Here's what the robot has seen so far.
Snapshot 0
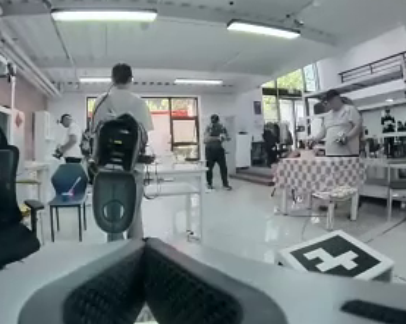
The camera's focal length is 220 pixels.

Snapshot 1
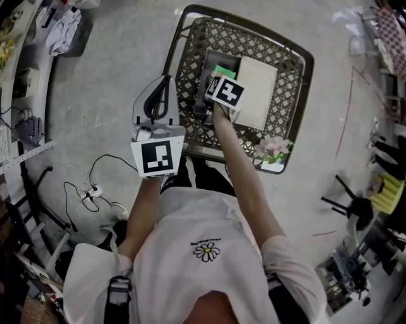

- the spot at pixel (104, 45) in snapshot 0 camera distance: 3.37 m
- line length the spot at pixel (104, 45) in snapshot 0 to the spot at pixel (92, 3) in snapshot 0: 1.30 m
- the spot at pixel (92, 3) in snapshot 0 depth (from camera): 2.13 m
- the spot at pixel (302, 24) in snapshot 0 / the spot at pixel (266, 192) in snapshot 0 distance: 3.16 m
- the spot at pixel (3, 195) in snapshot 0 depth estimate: 1.09 m
